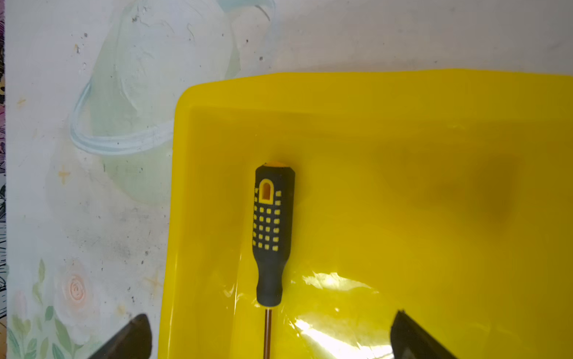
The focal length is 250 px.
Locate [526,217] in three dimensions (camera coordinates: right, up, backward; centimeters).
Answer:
(12.5, -1.8, -13.6)

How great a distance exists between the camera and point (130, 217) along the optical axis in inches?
9.89

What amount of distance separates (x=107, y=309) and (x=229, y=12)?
316 millimetres

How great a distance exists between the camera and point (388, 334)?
0.17 meters

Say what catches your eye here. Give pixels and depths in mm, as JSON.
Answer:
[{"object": "screwdriver", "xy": [272, 227], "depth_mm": 158}, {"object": "bin", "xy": [421, 86], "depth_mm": 105}]

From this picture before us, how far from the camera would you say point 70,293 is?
29.4cm

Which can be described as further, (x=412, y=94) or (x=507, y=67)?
(x=507, y=67)

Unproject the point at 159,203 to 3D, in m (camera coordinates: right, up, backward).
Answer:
(-0.127, -0.023, -0.237)

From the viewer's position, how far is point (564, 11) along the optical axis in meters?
0.13

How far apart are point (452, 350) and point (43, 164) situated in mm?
468

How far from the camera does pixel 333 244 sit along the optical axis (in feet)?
0.58

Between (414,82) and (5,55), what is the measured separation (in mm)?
547

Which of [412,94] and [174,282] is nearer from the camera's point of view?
[412,94]

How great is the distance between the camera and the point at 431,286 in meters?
0.15

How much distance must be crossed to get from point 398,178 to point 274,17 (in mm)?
146

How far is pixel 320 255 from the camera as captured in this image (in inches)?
7.12

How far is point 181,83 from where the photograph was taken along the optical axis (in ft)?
0.74
